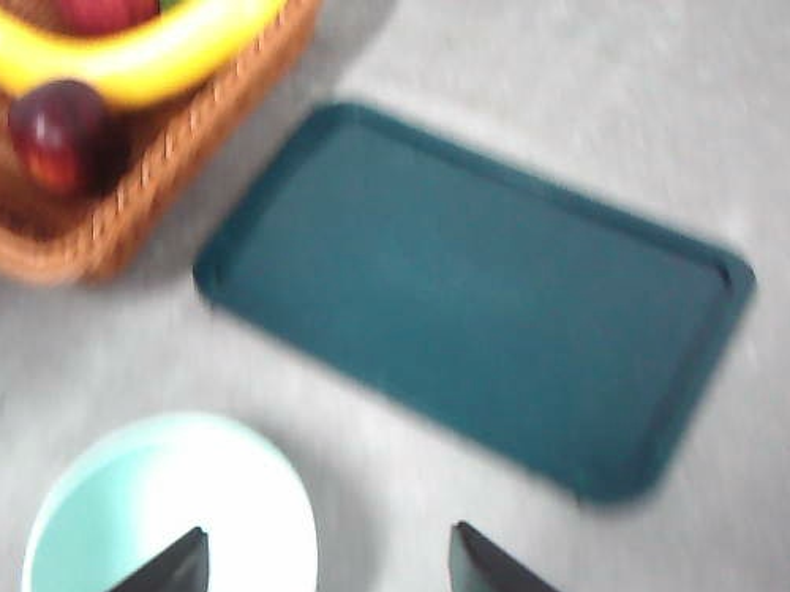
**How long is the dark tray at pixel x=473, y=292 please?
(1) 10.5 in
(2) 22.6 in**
(1) 10.5 in

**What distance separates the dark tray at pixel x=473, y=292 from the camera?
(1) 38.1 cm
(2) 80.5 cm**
(1) 38.1 cm

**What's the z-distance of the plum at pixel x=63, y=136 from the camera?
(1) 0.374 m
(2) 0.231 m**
(1) 0.374 m

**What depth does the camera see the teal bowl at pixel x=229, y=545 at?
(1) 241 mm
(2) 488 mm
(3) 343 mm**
(3) 343 mm

